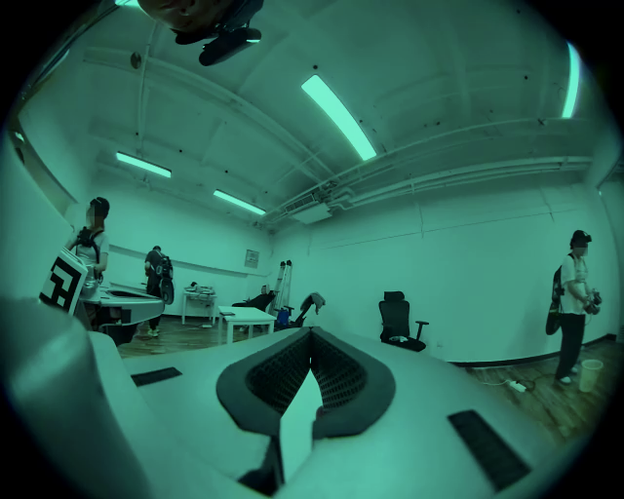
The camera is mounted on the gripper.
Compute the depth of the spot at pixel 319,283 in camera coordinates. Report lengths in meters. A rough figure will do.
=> approximately 3.4 m
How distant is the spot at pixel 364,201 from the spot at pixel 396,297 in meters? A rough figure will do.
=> approximately 1.8 m
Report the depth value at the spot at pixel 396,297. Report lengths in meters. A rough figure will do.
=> approximately 2.1 m
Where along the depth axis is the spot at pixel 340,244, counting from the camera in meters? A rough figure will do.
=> approximately 3.2 m
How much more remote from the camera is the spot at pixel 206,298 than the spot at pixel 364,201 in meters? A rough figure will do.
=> approximately 0.5 m
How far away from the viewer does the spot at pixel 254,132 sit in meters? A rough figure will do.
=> approximately 1.8 m
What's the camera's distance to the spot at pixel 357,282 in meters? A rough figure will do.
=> approximately 2.8 m
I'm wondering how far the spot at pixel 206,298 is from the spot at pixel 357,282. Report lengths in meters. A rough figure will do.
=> approximately 3.5 m
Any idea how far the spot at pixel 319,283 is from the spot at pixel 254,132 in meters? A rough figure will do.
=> approximately 3.2 m
